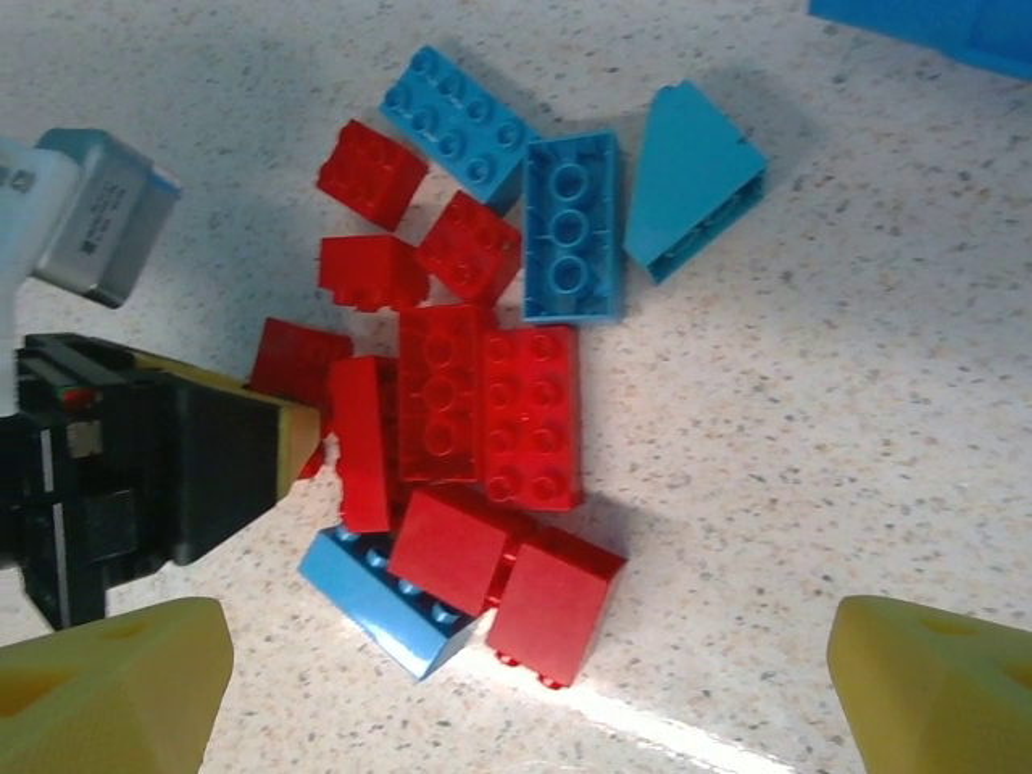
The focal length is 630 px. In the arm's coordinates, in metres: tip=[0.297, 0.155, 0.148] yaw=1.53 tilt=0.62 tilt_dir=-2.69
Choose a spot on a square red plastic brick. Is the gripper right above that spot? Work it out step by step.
Square red plastic brick: pixel (374, 176)
Going straight down, the gripper lands at: (652, 519)
Gap right in the picture ~ -0.101 m
Gap up in the picture ~ 0.132 m
Picture right, in the arm's axes = (cos(yaw), sin(yaw)) = (cos(1.53), sin(1.53)) = (0.041, 0.999)
Picture up, in the arm's axes = (-sin(yaw), cos(yaw)) = (-0.999, 0.041)
Move = gap right * picture right + gap up * picture up = -0.101 * (0.041, 0.999) + 0.132 * (-0.999, 0.041) = (-0.136, -0.095) m
Target = tip + move = (0.297, 0.155) + (-0.136, -0.095) = (0.161, 0.060) m
Length of the move = sqrt((-0.136)**2 + (-0.095)**2) = 0.166 m
Lined up (within 0.02 m)? 0.166 >= 0.02, so no
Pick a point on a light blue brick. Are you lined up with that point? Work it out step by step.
Light blue brick: pixel (571, 176)
Going straight down, the gripper lands at: (652, 519)
Gap right in the picture ~ -0.022 m
Gap up in the picture ~ 0.120 m
Picture right, in the arm's axes = (cos(yaw), sin(yaw)) = (cos(1.53), sin(1.53)) = (0.041, 0.999)
Picture up, in the arm's axes = (-sin(yaw), cos(yaw)) = (-0.999, 0.041)
Move = gap right * picture right + gap up * picture up = -0.022 * (0.041, 0.999) + 0.120 * (-0.999, 0.041) = (-0.121, -0.017) m
Target = tip + move = (0.297, 0.155) + (-0.121, -0.017) = (0.176, 0.138) m
Length of the move = sqrt((-0.121)**2 + (-0.017)**2) = 0.122 m
Lined up (within 0.02 m)? 0.122 >= 0.02, so no
